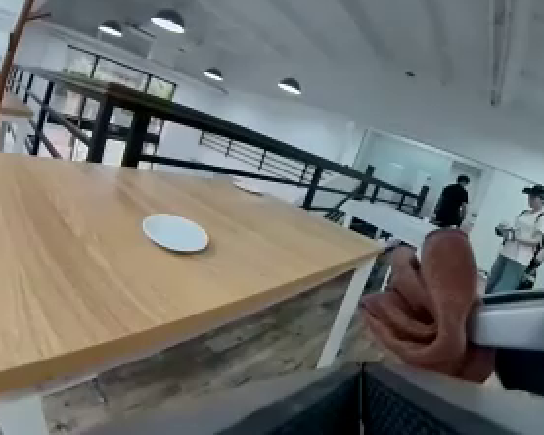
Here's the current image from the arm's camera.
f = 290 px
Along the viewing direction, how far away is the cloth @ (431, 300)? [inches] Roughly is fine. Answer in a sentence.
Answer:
The cloth @ (431, 300) is at a depth of 5 in.
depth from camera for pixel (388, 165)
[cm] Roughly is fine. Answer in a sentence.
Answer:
In camera coordinates, pixel (388, 165) has a depth of 551 cm.
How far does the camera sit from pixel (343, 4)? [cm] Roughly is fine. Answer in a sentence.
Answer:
The distance between the lens and pixel (343, 4) is 371 cm.
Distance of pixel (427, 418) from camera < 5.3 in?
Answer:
yes
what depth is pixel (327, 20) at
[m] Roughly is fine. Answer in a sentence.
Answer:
Pixel (327, 20) appears at a camera distance of 4.30 m.
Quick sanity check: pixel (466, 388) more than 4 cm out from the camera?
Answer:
yes
